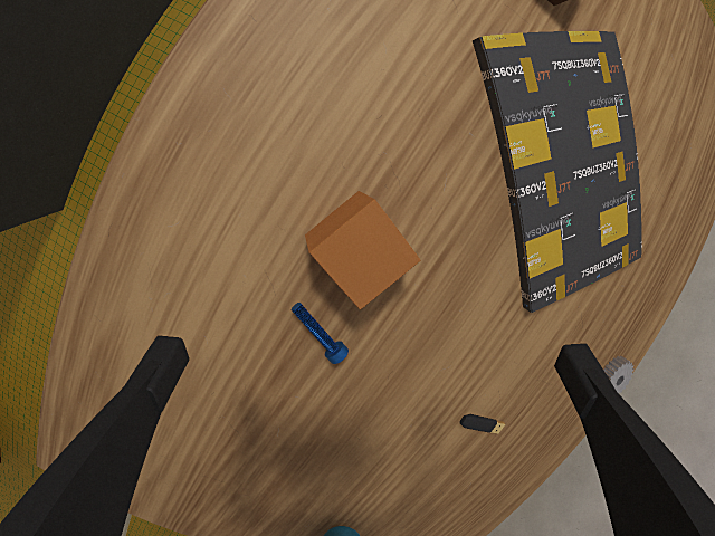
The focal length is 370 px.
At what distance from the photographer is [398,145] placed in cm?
22.0

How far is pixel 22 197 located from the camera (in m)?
0.515

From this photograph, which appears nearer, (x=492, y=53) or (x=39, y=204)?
(x=492, y=53)

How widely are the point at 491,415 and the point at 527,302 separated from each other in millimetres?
117

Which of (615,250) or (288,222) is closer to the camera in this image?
(288,222)

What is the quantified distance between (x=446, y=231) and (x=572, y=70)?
156mm

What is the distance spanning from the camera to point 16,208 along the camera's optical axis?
0.507 m

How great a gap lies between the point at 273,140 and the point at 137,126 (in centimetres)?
8.5

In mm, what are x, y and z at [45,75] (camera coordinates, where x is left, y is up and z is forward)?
(515, 318, 400)

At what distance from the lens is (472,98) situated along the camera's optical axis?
21.9 cm

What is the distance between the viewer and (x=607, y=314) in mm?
302

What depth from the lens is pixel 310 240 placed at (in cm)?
20.5

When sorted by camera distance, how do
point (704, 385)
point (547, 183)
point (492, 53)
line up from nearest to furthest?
point (492, 53) → point (547, 183) → point (704, 385)

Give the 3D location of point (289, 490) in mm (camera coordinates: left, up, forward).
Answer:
(61, -202, 291)

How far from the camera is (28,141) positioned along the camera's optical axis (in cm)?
45.2

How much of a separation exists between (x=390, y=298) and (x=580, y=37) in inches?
9.64

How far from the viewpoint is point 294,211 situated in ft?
0.723
